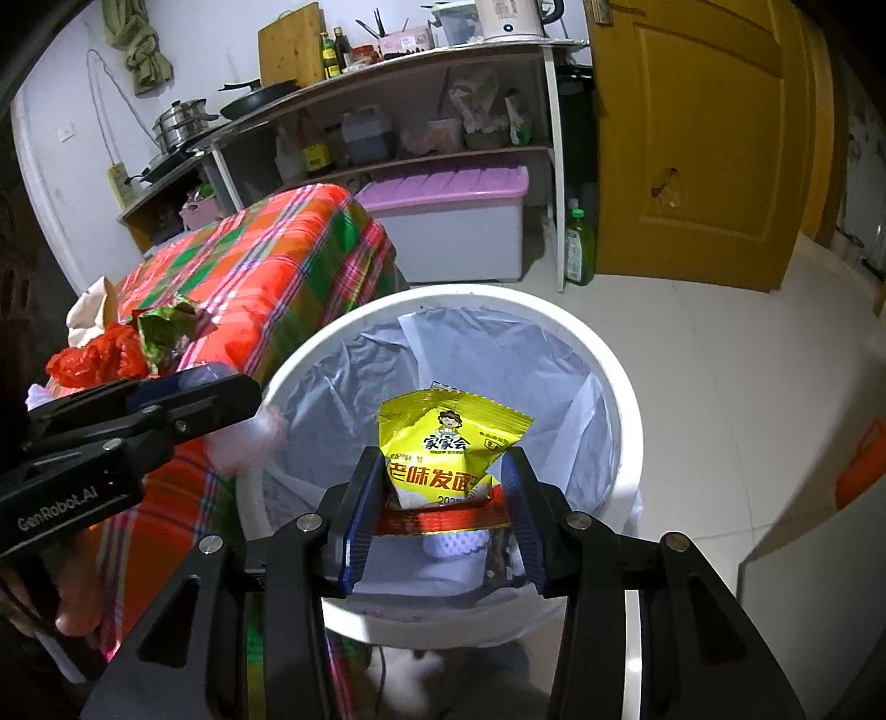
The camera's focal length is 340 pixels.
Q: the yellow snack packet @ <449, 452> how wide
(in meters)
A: 0.051 meters, roughly.
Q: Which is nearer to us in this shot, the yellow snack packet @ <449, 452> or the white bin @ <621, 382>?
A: The yellow snack packet is nearer.
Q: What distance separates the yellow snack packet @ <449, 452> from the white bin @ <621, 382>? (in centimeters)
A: approx 11.9 centimeters
